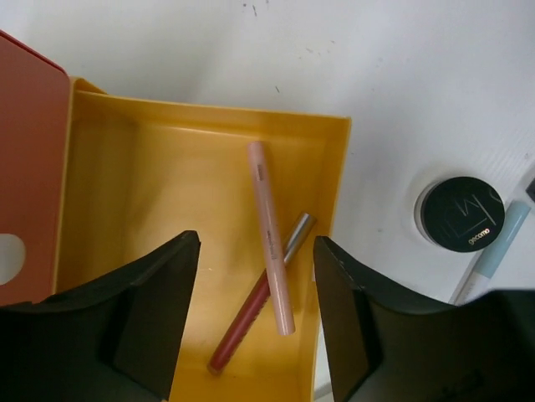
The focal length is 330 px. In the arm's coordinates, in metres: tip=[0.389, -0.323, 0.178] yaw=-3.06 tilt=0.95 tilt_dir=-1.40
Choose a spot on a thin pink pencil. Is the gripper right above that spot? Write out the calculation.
Thin pink pencil: at (273, 255)
Spot straight below the gripper: (273, 235)
Offset right in the picture ~ 0.000 m
Offset up in the picture ~ -0.015 m
Picture right, in the arm's axes = (cos(yaw), sin(yaw)) = (cos(-3.06), sin(-3.06)) = (-0.997, -0.082)
Picture up, in the arm's axes = (-sin(yaw), cos(yaw)) = (0.082, -0.997)
Move = offset right * picture right + offset up * picture up = 0.000 * (-0.997, -0.082) + (-0.015) * (0.082, -0.997) = (-0.001, 0.015) m
Target = tip + move = (0.389, -0.323) + (-0.001, 0.015) = (0.388, -0.308) m
Distance to move = sqrt((-0.001)**2 + 0.015**2) = 0.015 m
Lined up (within 0.02 m)? 0.015 < 0.02, so yes
